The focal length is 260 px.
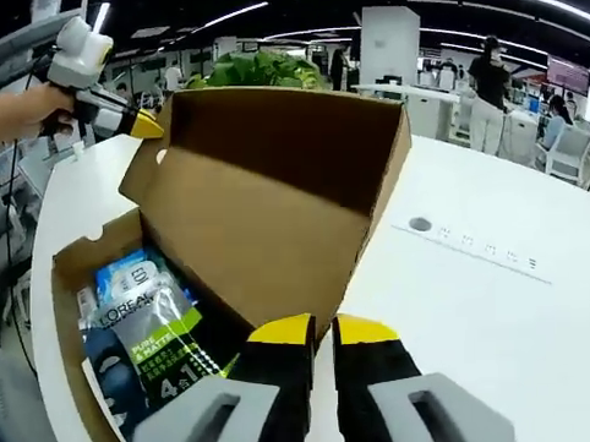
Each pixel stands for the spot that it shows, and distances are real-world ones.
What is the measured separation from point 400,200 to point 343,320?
41.2 cm

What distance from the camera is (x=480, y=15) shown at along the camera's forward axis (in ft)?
9.36

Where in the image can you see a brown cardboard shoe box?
(70, 268)

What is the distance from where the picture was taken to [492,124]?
180.0 centimetres

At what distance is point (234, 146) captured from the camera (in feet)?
0.79

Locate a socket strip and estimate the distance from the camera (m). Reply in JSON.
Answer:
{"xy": [480, 244], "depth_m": 0.331}

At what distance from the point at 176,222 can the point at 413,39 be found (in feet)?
20.20

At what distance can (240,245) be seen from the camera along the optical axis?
7.71 inches

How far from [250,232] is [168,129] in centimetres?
20.9

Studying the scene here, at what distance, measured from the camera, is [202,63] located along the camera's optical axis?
5356 mm

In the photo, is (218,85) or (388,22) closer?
(218,85)

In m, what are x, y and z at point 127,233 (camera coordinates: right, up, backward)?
(-0.228, -0.021, -0.298)

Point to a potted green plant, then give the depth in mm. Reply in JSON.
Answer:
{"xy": [260, 70], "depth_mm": 491}

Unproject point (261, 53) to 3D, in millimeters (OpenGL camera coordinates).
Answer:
(-85, 371, -486)

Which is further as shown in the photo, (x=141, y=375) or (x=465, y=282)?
(x=465, y=282)

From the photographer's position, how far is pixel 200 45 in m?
5.14

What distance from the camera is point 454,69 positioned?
3794mm

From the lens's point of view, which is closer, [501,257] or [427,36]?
[501,257]

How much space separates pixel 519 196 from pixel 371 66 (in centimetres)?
550.9

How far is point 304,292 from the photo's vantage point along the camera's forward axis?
157mm
